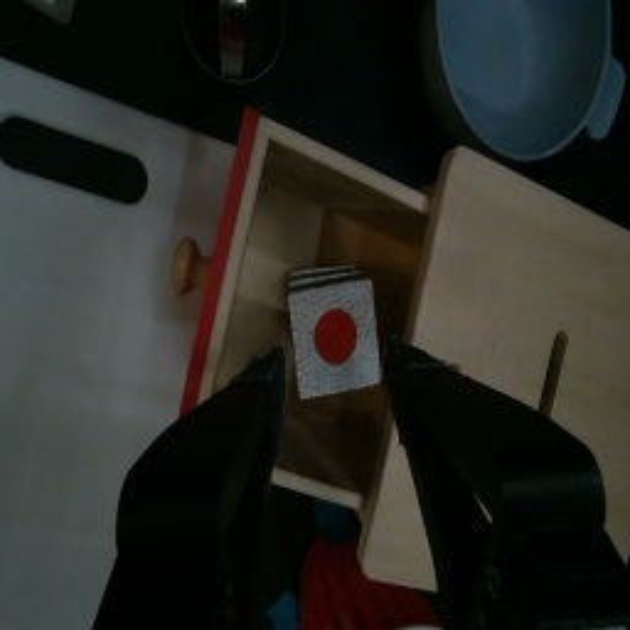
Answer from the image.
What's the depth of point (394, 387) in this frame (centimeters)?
It's 13.4cm away.
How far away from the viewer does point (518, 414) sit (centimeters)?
8.7cm, roughly.
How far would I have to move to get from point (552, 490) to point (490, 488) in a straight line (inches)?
I'd say 0.4in.
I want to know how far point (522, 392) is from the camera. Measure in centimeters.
Close to 18.8cm.
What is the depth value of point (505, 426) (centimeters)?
The camera is 8.3cm from point (505, 426).
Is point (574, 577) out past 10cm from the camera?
nope
